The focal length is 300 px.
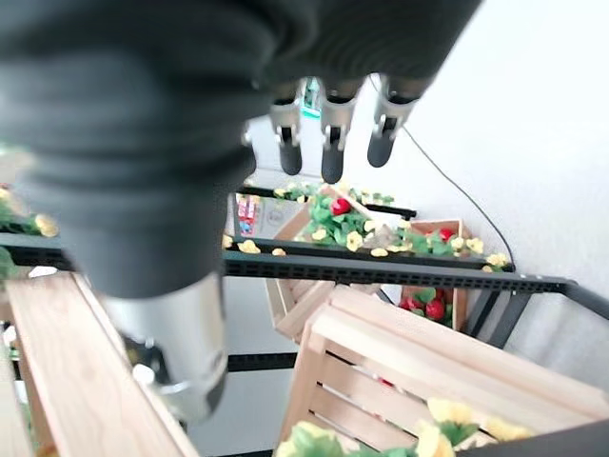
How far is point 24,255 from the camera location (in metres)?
0.363

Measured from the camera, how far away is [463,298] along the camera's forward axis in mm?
896

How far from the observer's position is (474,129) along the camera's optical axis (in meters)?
1.014

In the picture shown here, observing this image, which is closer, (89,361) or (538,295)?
(89,361)

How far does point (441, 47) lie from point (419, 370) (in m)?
0.330

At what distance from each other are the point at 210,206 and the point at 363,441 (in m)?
0.522

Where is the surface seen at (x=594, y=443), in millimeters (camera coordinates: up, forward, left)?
(-168, 245, -257)

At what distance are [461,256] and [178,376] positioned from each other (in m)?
0.810

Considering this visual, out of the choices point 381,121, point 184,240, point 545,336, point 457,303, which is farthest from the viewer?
point 457,303

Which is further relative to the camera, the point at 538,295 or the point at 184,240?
the point at 538,295

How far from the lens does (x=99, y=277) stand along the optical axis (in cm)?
6.9

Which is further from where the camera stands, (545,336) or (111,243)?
(545,336)

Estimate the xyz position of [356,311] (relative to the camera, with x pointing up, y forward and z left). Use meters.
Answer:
(-0.095, 0.420, -0.093)

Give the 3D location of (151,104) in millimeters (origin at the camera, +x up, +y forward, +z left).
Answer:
(22, 48, 22)

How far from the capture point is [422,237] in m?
0.755

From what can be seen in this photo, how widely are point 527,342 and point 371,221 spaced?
1.625 feet

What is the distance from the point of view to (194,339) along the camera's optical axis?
0.280ft

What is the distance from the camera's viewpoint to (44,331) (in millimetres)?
273

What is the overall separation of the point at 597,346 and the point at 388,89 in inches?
32.47

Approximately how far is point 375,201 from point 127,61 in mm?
1230

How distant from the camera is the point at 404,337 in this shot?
1.267 feet

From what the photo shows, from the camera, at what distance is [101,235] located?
0.061 meters

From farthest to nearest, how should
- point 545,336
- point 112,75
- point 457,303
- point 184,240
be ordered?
point 457,303 → point 545,336 → point 184,240 → point 112,75
